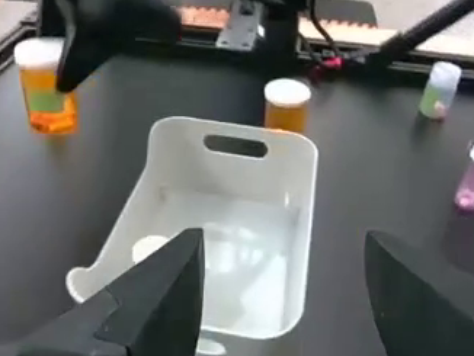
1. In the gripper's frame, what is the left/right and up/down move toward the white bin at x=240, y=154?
1.5 centimetres to the left, 8.9 centimetres down.
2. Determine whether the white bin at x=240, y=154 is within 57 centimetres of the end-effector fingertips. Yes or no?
Yes.
